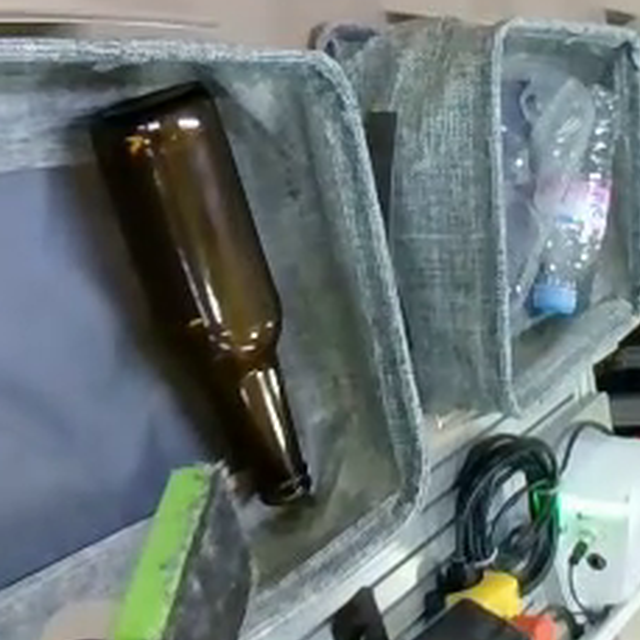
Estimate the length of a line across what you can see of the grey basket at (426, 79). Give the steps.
True size: about 20.2 cm
Edges: (493, 26), (510, 411)
Size in the image = sqrt((510 - 493)^2 + (411 - 26)^2) = 385 px
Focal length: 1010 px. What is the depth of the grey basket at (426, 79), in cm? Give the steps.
Depth = focal length * true size / size in the image = 1010 * 20.2 / 385 = 53.0 cm
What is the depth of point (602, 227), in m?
0.740
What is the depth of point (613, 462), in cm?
105.0
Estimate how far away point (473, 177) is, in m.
0.515
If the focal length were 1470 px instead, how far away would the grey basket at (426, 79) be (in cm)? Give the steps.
Depth = focal length * true size / size in the image = 1470 * 20.2 / 385 = 77.1 cm
